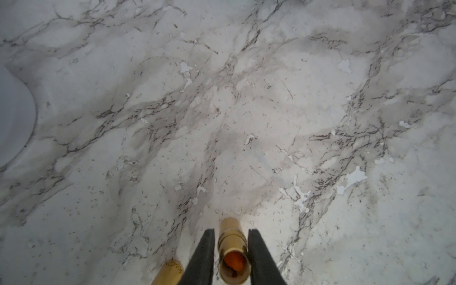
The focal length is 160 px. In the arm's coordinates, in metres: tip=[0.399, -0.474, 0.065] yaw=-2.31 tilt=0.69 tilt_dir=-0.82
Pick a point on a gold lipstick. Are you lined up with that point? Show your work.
Gold lipstick: pixel (233, 249)
Where the gripper would land, going straight down: (230, 235)
Error right in the image ≈ 0.001 m
Error up in the image ≈ -0.002 m
Image right, in the arm's axes = (cos(yaw), sin(yaw)) = (cos(-2.31), sin(-2.31)) = (-0.674, -0.739)
Image up, in the arm's axes = (-sin(yaw), cos(yaw)) = (0.739, -0.674)
Move = error right · image right + error up · image up = 0.001 · (-0.674, -0.739) + (-0.002) · (0.739, -0.674) = (-0.002, 0.001) m
Target = tip + move = (0.399, -0.474) + (-0.002, 0.001) = (0.397, -0.473) m
Length of the move = √((-0.002)² + 0.001²) = 0.002 m
Lined up (within 0.02 m)? 0.002 < 0.02, so yes
